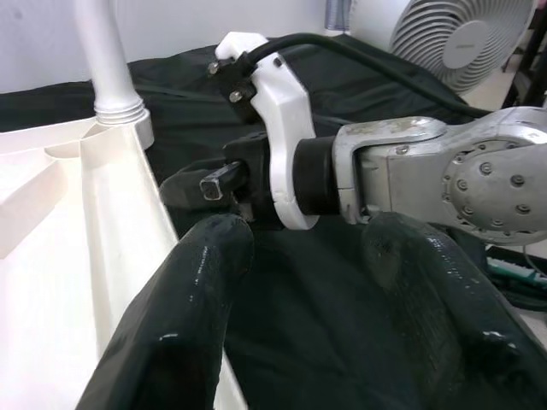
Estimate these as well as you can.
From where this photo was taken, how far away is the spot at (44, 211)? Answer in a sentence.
In camera coordinates, the spot at (44, 211) has a depth of 28.0 cm.
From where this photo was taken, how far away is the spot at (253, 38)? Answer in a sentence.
In camera coordinates, the spot at (253, 38) has a depth of 18.1 cm.
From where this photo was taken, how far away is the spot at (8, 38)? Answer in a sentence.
In camera coordinates, the spot at (8, 38) has a depth of 46.0 cm.
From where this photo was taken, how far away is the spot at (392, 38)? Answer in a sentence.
In camera coordinates, the spot at (392, 38) has a depth of 53.7 cm.
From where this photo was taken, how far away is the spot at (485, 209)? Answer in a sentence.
In camera coordinates, the spot at (485, 209) has a depth of 14.8 cm.
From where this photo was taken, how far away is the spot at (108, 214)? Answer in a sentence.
In camera coordinates, the spot at (108, 214) has a depth of 25.9 cm.
